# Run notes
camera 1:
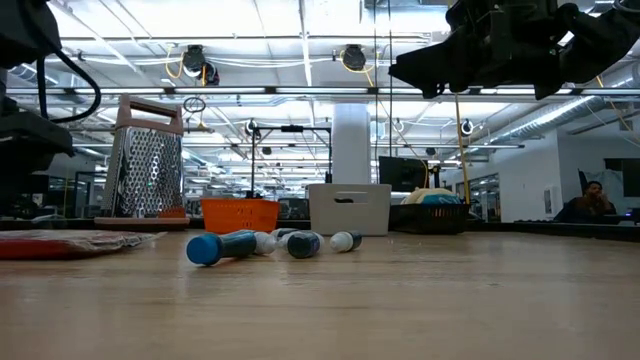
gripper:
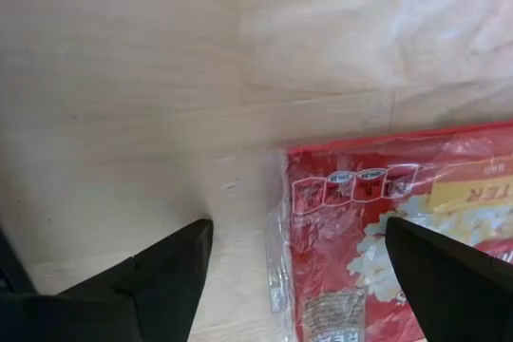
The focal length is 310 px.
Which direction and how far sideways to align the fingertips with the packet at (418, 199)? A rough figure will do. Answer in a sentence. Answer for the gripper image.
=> With respect to the gripper tips, the lateral displacement of the packet at (418, 199) is 0.04 m to the right.
